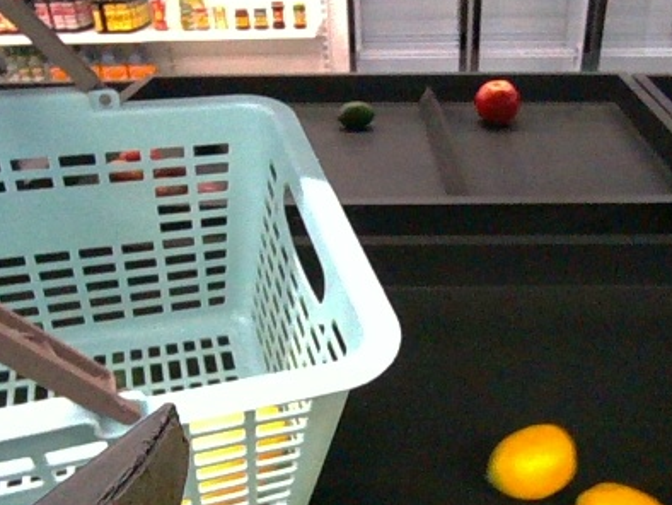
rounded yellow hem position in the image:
rounded yellow hem not visible
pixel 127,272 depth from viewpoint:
55 cm
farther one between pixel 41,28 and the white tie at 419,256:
not visible
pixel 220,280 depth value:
57 cm
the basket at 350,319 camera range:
35 cm
